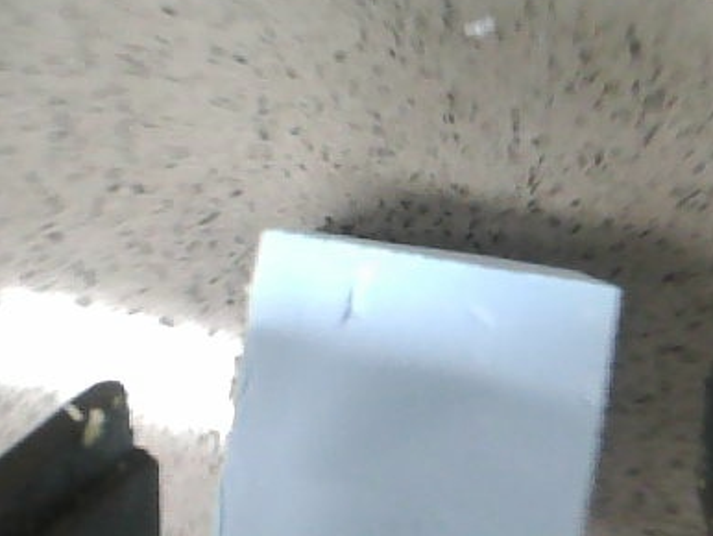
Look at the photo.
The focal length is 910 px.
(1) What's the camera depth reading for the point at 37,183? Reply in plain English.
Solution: Looks like 21.1 cm.
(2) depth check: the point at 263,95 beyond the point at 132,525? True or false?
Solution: true
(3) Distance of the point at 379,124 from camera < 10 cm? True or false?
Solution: false
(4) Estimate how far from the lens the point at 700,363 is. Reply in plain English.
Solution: Roughly 20.2 cm.
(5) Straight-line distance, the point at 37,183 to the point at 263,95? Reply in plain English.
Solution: Roughly 5.5 cm in a straight line.
